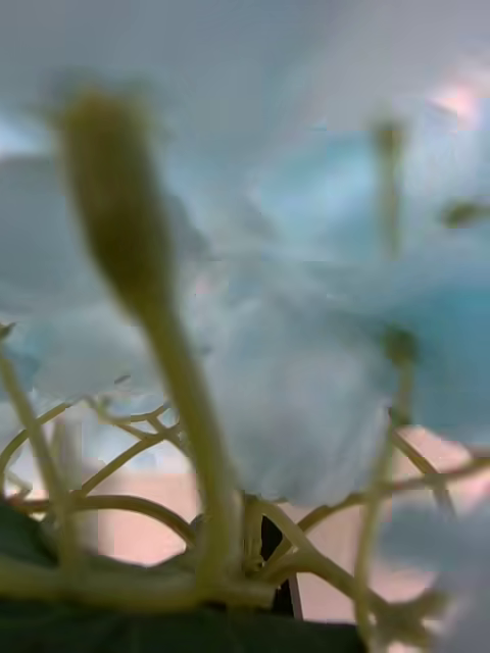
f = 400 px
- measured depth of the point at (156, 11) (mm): 154
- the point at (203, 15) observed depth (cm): 16
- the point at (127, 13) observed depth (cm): 15
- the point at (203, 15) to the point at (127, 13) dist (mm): 29
